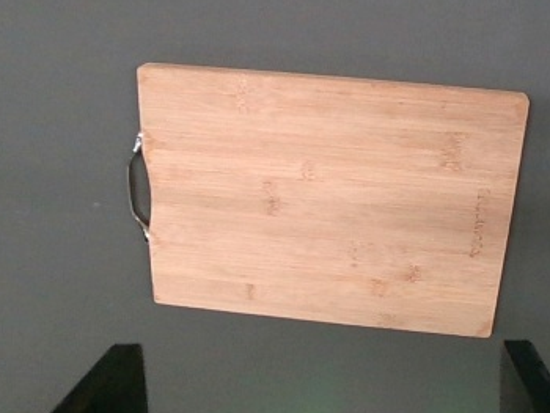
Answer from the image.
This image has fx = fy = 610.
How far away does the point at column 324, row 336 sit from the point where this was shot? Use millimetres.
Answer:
The camera is 617mm from the point at column 324, row 336.
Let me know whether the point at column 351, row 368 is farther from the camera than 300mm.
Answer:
Yes.
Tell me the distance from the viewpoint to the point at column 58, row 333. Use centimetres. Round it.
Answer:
I'd estimate 68cm.
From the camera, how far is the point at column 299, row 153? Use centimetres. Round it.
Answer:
53cm, roughly.
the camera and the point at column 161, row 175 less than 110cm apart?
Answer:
Yes.
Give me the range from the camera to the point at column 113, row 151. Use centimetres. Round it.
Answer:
Looks like 58cm.
